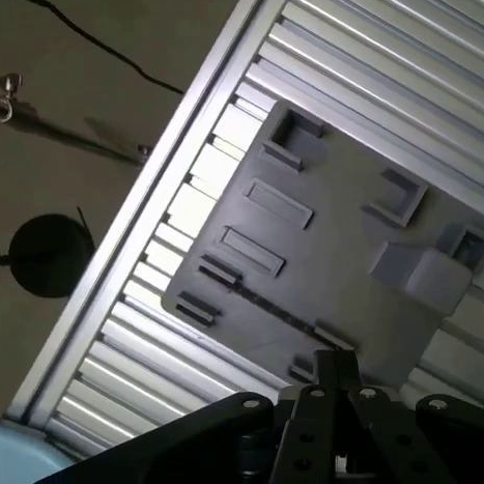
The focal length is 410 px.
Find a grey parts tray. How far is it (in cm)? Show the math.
Location: (325, 248)
Edge pixels: (220, 201), (437, 329)
Span in pixels = √((437 − 220)² + (329 − 201)²) = 252 px
Physical span ≈ 21.5 cm
Distance from the camera = focal length × physical span / span in pixels = 410 × 21.5 / 252 = 35.0 cm
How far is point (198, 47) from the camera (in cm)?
113.8
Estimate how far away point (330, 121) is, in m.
0.35
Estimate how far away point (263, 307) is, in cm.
34.6
